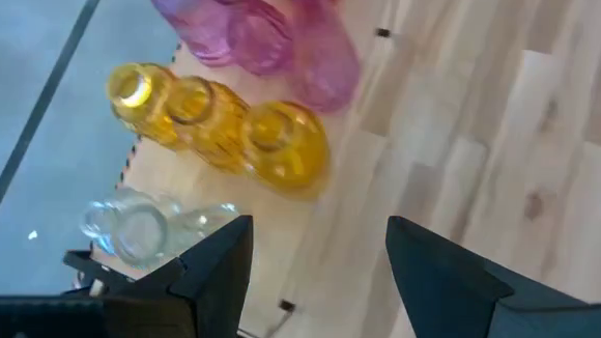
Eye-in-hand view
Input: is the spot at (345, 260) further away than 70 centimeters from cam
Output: no
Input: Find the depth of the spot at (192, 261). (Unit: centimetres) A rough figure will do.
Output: 7 centimeters
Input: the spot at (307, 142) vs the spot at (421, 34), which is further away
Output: the spot at (421, 34)
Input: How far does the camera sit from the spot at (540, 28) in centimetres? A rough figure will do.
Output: 46 centimeters
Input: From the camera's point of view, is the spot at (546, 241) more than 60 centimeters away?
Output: no
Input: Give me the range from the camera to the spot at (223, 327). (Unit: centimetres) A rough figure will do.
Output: 7 centimeters
